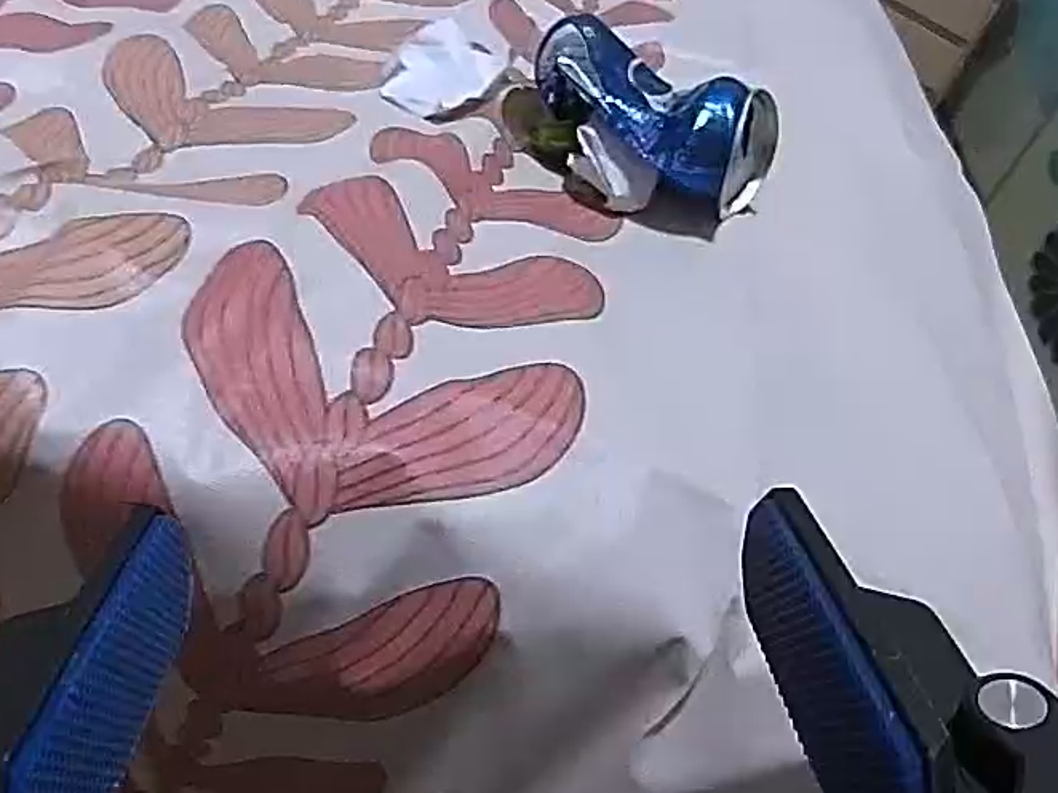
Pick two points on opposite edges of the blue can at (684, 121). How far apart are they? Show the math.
Actual size ~ 10.9 cm
Edges: (540, 41), (768, 168)
Size in the image = sqrt((768 - 540)**2 + (168 - 41)**2) = 261 px
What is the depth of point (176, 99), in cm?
36.9
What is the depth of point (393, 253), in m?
0.291
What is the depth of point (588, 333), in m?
0.289
